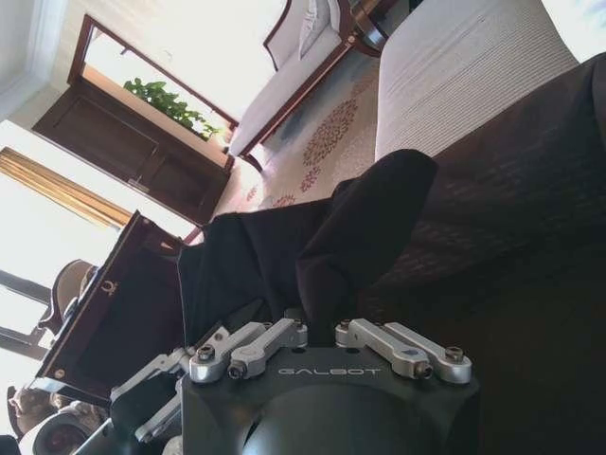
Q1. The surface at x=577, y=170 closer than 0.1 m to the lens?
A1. No

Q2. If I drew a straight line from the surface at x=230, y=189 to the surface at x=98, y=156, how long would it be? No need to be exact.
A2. About 1.4 m apart.

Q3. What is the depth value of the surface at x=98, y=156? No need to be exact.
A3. It's 3.9 m away.

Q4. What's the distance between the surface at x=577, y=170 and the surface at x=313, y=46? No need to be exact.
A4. Best guess: 2.6 m.

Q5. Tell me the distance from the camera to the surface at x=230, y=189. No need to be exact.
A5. Roughly 4.3 m from the viewpoint.

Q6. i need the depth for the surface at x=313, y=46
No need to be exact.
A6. The surface at x=313, y=46 sits about 2.6 m away.

